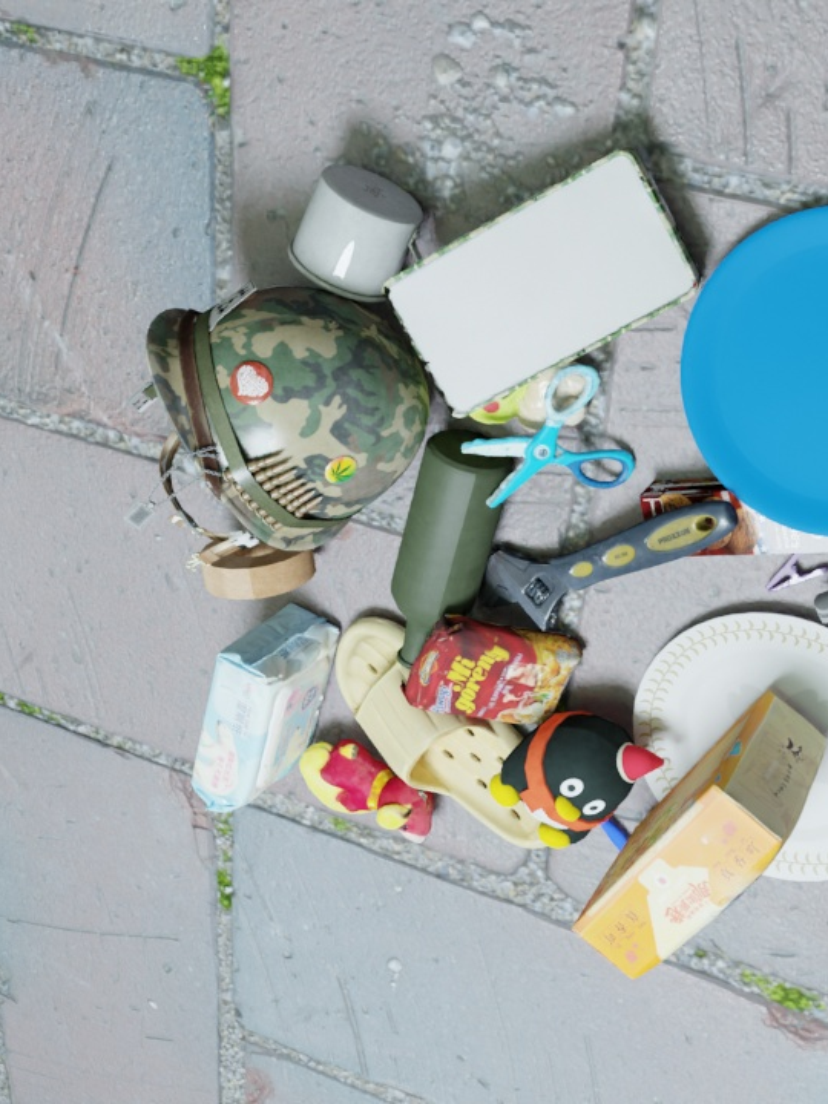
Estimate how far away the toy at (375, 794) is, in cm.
126.8
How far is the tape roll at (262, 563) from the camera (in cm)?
119.2
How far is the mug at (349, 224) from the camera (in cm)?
103.9
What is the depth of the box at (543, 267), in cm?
99.0
